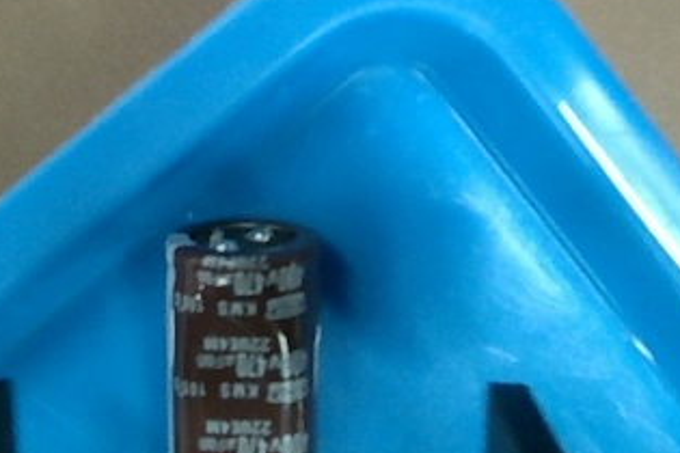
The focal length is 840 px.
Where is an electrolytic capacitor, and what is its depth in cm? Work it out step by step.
Pixel: (247, 397)
Edges: (171, 394), (314, 394)
Apparent span = 314 - 171 = 143 px
Real span ~ 2.7 cm
Depth = focal length * real span / apparent span = 840 * 2.7 / 143 = 15.9 cm
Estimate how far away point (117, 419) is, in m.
0.181
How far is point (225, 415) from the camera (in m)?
0.154
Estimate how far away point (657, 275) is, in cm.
15.2
